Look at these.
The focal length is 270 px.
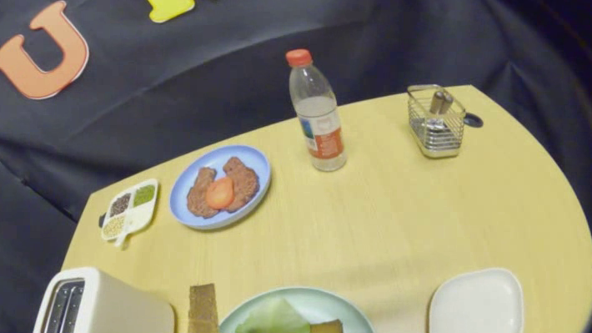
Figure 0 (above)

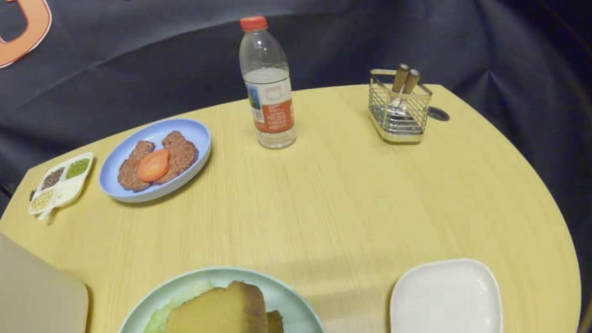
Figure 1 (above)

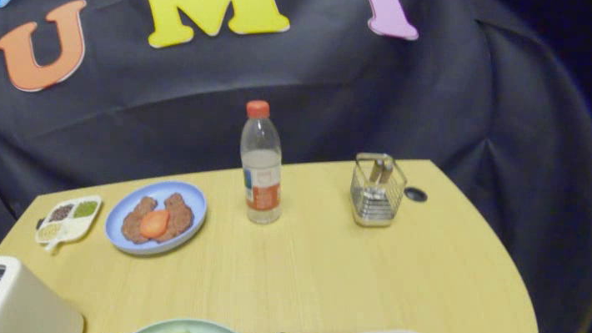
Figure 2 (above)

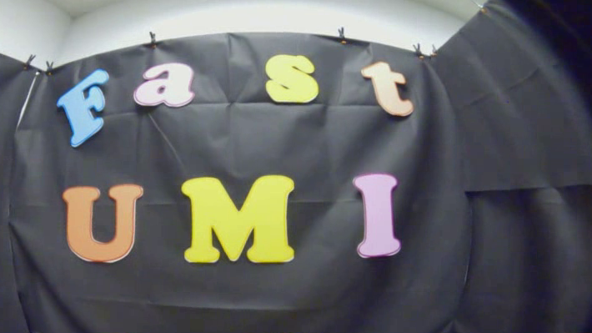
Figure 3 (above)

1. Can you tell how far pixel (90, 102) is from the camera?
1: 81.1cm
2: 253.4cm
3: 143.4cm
1
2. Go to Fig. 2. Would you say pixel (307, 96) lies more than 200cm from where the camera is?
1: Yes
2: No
2
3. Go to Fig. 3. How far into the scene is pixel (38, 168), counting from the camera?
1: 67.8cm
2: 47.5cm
1
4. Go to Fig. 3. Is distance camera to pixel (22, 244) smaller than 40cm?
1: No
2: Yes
1
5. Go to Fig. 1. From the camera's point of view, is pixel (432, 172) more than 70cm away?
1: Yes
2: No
2
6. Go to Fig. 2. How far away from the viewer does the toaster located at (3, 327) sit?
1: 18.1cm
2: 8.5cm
2
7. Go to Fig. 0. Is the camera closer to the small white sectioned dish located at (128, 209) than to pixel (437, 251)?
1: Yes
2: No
2
